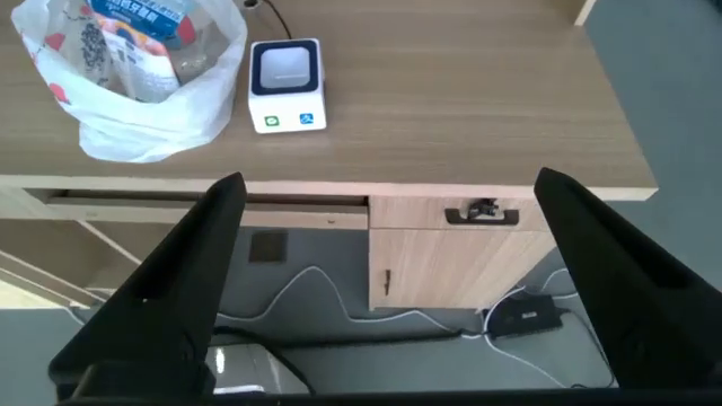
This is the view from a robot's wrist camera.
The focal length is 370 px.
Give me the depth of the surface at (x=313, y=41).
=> 50.5 centimeters
